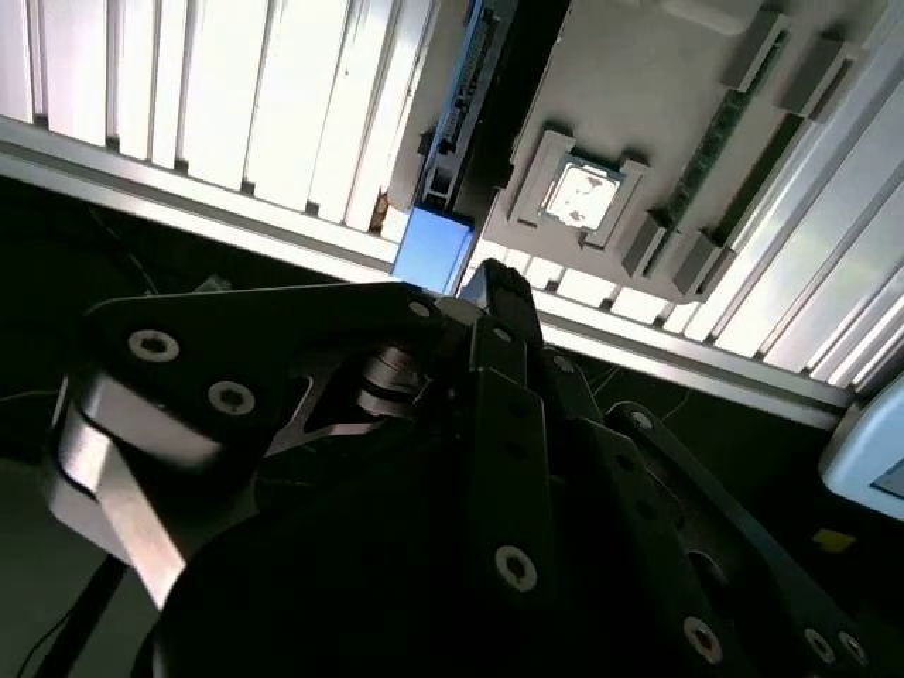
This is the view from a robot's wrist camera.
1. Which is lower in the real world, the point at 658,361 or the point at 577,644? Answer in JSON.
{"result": "point at 658,361"}
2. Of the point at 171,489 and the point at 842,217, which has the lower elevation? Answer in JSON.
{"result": "point at 842,217"}
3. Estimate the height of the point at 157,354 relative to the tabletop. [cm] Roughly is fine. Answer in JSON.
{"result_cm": 27}
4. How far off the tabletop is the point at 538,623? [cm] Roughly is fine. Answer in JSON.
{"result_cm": 29}
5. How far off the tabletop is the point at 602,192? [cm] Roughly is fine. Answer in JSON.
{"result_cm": 2}
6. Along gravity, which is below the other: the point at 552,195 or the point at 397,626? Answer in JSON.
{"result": "point at 552,195"}
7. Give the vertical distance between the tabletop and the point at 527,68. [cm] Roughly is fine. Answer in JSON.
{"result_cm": 16}
